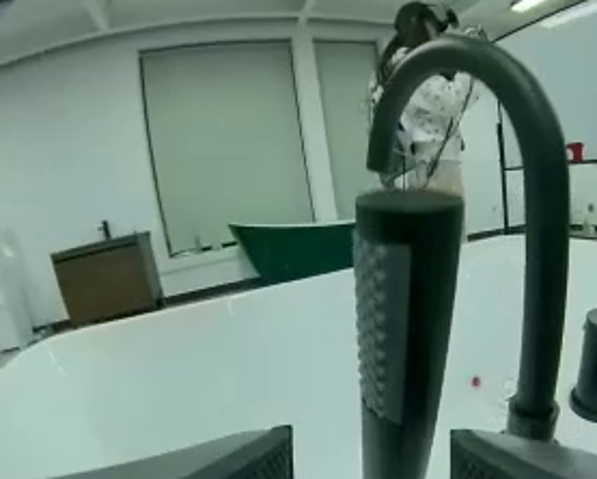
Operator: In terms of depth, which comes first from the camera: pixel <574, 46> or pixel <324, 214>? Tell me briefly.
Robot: Looks like pixel <574, 46>.
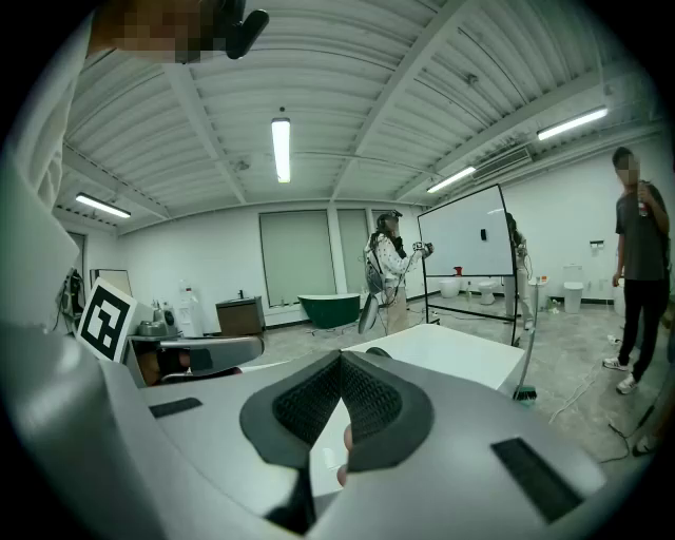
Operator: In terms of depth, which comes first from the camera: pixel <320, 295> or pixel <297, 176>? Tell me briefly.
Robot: Looks like pixel <297, 176>.
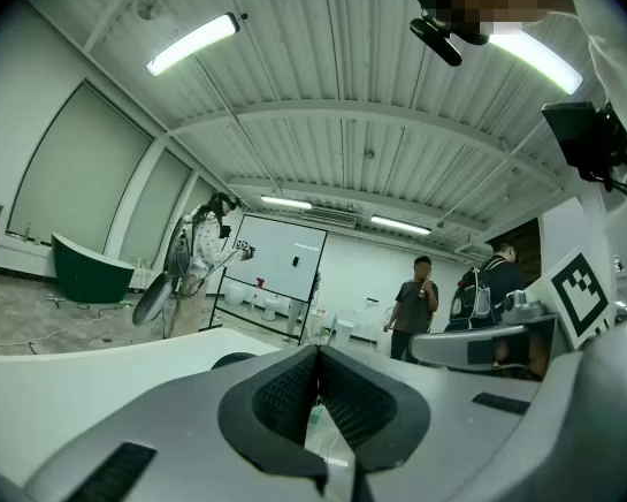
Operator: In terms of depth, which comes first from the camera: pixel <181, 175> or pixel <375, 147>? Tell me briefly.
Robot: Looks like pixel <375, 147>.
